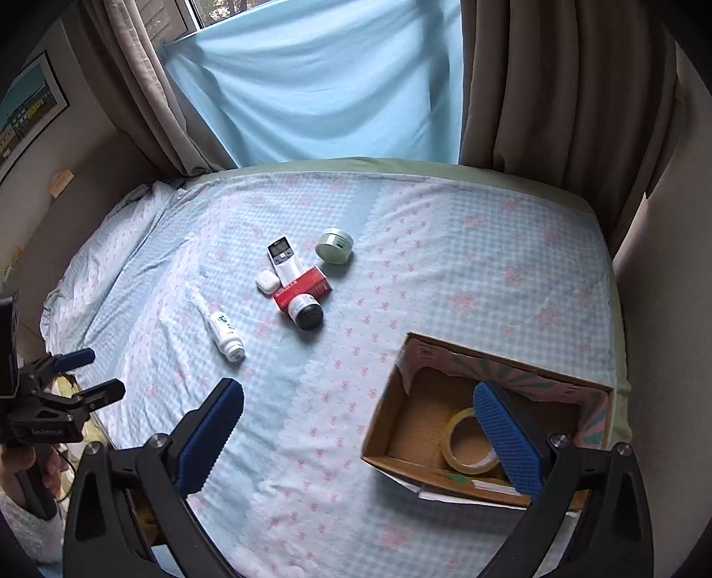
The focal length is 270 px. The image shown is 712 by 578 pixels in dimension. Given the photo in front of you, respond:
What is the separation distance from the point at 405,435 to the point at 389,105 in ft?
3.118

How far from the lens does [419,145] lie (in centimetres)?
85.5

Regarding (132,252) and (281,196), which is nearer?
(281,196)

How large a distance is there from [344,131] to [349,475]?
1061 mm

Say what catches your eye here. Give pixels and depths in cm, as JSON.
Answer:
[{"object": "tape roll", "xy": [463, 463], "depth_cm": 32.7}, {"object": "cardboard box", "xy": [401, 378], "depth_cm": 35.2}]

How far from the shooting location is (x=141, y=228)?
83.0cm

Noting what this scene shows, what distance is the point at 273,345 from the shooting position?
1.639 ft

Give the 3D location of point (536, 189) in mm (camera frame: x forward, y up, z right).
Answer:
(554, 300, 469)

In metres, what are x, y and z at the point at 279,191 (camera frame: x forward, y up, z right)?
(0.739, 0.332, -0.229)

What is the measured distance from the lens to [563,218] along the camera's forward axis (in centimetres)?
48.2

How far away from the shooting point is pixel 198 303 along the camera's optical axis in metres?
0.597

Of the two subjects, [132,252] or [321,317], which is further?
[132,252]

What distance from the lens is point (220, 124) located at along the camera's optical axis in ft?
3.185

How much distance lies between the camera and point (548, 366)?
35.9cm

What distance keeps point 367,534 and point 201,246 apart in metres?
0.814

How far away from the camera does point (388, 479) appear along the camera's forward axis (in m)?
0.342

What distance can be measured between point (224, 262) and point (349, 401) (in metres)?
0.480

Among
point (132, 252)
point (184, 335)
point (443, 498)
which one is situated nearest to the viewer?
point (443, 498)
